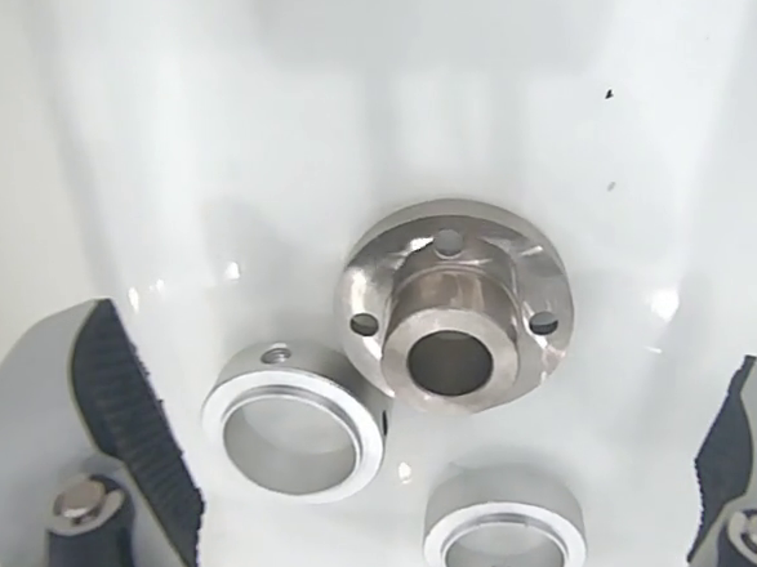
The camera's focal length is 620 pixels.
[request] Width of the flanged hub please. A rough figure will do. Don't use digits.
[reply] five centimetres
